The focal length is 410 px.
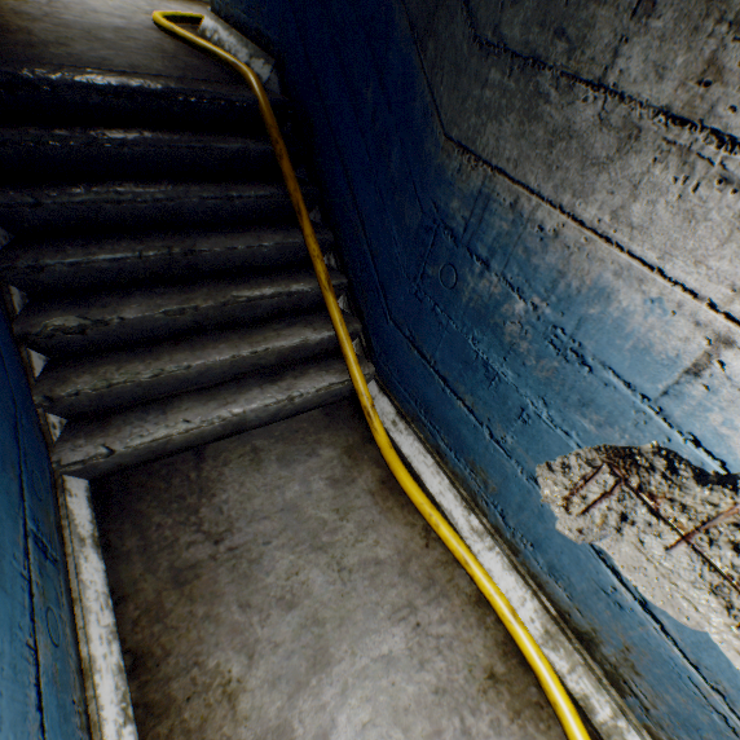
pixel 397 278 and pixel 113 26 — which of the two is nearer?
pixel 397 278

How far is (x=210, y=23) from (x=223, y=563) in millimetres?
4140

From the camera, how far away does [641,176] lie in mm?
1152

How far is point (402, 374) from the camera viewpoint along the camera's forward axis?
7.98 feet

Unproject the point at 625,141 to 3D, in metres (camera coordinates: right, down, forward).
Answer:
(0.73, -0.66, 1.16)

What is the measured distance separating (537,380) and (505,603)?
1104 millimetres

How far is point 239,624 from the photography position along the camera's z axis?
5.73 ft

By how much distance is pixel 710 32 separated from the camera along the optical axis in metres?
0.95

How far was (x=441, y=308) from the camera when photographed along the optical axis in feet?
6.56

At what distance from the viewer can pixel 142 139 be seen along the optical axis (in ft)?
7.46

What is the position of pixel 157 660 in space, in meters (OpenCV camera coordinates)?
(-0.81, 1.11, 1.62)

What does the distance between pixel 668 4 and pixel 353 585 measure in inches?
89.7

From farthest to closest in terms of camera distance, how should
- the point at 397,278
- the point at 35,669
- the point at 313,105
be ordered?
the point at 313,105, the point at 397,278, the point at 35,669

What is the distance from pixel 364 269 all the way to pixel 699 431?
6.01 ft

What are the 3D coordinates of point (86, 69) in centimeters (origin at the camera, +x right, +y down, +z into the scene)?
(-156, -165, 231)

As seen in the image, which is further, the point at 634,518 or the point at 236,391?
the point at 236,391

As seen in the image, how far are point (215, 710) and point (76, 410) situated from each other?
1.41m

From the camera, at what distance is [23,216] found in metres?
2.00

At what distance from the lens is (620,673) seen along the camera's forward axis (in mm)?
1643

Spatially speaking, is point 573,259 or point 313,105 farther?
point 313,105

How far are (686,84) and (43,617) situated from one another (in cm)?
224

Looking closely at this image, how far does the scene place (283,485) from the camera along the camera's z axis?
2.21 meters

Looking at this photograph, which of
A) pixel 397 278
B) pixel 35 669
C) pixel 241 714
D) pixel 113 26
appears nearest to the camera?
pixel 35 669
